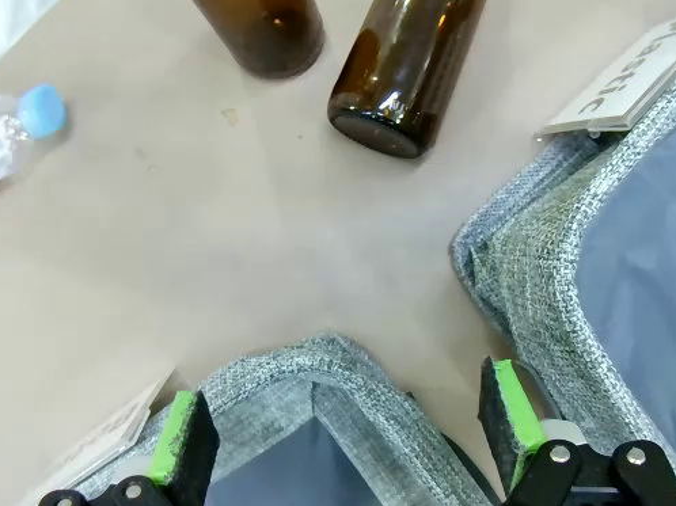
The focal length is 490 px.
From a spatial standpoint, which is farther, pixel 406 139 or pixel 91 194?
pixel 91 194

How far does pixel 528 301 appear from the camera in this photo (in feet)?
0.492

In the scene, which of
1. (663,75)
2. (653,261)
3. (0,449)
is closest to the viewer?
(663,75)

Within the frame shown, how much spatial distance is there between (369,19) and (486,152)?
92 mm

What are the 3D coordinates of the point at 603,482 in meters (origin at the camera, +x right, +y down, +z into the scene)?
(0.058, 0.049, 0.088)

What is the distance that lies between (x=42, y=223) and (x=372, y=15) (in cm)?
24.0

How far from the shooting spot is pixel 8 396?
0.899 feet

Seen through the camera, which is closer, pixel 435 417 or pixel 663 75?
pixel 663 75

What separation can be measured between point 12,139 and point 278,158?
7.41 inches

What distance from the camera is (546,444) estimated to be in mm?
96

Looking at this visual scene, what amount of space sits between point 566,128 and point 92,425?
31.8cm

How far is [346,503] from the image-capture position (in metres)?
0.237

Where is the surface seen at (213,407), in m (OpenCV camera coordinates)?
(-0.048, 0.061, 0.182)

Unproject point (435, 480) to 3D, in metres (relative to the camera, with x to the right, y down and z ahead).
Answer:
(0.037, 0.084, 0.167)

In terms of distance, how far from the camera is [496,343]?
241mm

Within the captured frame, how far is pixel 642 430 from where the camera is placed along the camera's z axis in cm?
12.2

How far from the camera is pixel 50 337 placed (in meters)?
0.274

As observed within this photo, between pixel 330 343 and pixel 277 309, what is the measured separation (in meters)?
0.034

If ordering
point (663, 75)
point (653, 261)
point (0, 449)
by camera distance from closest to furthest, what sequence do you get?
1. point (663, 75)
2. point (653, 261)
3. point (0, 449)

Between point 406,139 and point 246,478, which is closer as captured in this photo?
point 406,139

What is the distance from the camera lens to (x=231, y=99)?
0.896ft

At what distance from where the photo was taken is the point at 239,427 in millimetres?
241

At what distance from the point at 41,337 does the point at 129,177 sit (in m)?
0.120
